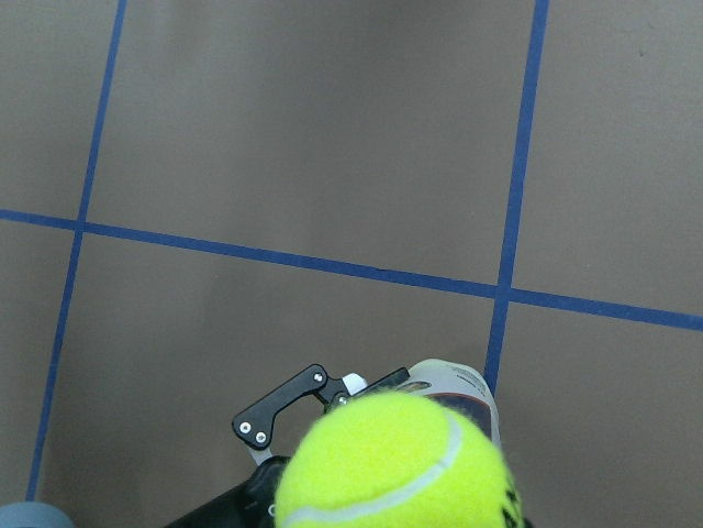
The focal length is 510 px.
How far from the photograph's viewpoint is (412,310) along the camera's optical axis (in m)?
0.398

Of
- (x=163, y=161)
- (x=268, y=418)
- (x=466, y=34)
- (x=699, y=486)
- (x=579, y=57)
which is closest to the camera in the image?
(x=268, y=418)

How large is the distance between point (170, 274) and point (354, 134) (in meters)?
0.208

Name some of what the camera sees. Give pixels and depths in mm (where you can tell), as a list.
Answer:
- holder (460, 385)
- ball (395, 468): 117 mm

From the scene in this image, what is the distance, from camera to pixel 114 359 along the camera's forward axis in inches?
18.63

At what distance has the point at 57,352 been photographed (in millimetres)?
493

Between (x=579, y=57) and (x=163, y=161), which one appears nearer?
(x=579, y=57)

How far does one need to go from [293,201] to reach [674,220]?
288 mm

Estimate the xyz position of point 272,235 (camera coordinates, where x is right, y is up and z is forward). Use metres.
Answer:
(-0.068, 0.023, 0.437)

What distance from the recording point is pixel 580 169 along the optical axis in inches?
14.64

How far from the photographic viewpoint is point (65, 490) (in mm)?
477

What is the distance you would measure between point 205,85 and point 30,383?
0.338 metres

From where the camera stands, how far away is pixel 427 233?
400mm

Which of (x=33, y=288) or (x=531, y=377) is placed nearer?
(x=531, y=377)

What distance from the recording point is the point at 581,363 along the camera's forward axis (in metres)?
0.361

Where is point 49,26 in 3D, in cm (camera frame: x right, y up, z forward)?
(-31.7, 24.7, 52.9)

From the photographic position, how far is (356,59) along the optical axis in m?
0.428

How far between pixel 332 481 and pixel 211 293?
35.2 centimetres
